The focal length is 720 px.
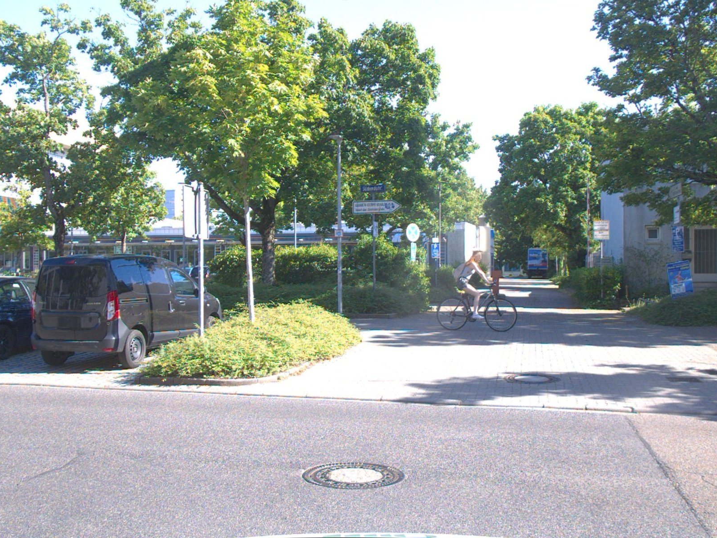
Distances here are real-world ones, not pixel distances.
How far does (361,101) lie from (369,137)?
3.58 meters

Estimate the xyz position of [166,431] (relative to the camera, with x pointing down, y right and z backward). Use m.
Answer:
(1.52, -1.88, -7.05)

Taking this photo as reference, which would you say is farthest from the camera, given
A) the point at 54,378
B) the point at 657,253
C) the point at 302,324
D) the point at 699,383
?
the point at 657,253

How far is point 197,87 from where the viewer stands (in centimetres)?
1126

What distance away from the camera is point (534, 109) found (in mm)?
51495

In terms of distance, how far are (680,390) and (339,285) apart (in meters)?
10.7

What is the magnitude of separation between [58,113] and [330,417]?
19.0 metres

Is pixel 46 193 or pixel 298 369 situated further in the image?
pixel 46 193

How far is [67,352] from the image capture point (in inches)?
476

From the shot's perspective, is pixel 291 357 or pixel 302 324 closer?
pixel 291 357

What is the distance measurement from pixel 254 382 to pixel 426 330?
6.74 m

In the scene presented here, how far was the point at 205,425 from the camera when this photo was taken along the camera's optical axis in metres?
7.44

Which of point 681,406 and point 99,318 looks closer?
point 681,406

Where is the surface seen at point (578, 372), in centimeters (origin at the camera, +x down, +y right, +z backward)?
(146, 324, -1076)

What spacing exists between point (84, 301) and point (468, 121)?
29.3m

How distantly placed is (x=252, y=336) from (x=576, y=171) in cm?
3978

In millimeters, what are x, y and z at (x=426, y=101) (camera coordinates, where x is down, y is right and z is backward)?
(-4158, 1778, -18885)

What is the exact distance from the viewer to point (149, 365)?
35.0 ft

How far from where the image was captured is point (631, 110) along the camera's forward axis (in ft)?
60.7

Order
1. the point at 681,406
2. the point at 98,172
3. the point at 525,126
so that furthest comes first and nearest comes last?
the point at 525,126 → the point at 98,172 → the point at 681,406

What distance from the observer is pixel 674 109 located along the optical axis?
76.2 ft

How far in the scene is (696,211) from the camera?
2287 centimetres

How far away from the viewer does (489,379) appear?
10523mm
